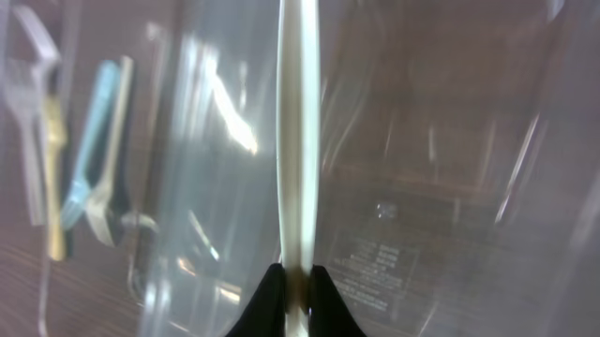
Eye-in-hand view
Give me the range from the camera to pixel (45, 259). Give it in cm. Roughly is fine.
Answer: 31 centimeters
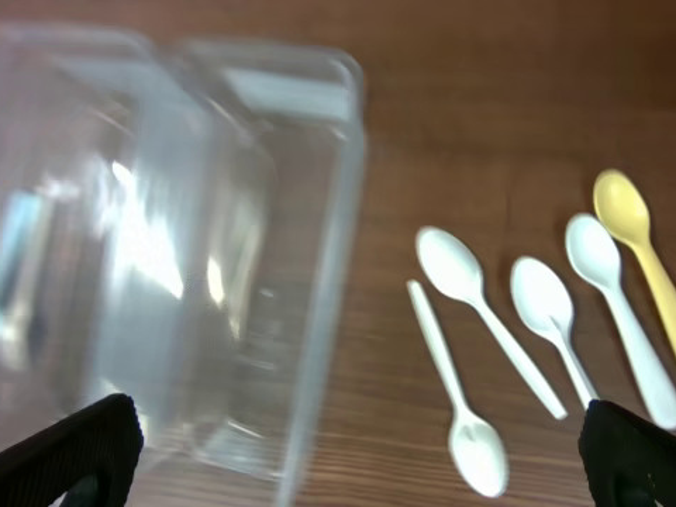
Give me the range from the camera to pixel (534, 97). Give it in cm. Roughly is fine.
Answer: 35 centimeters
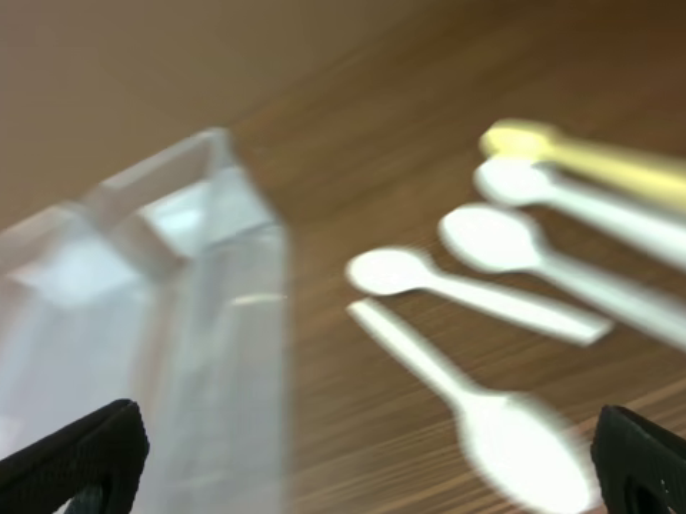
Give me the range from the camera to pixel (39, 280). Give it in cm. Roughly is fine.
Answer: 42 centimeters
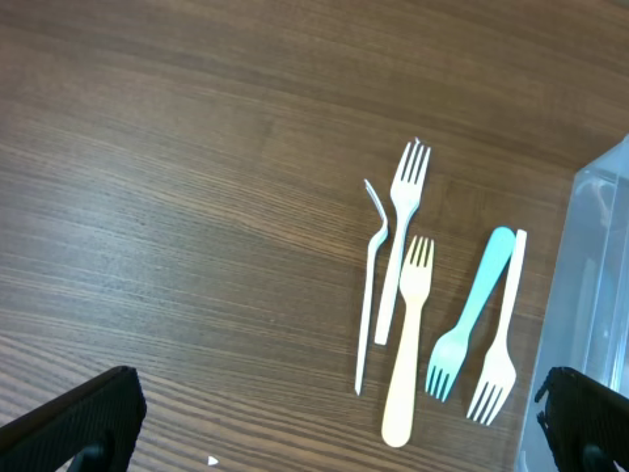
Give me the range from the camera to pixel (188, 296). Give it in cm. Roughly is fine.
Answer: 32 centimeters
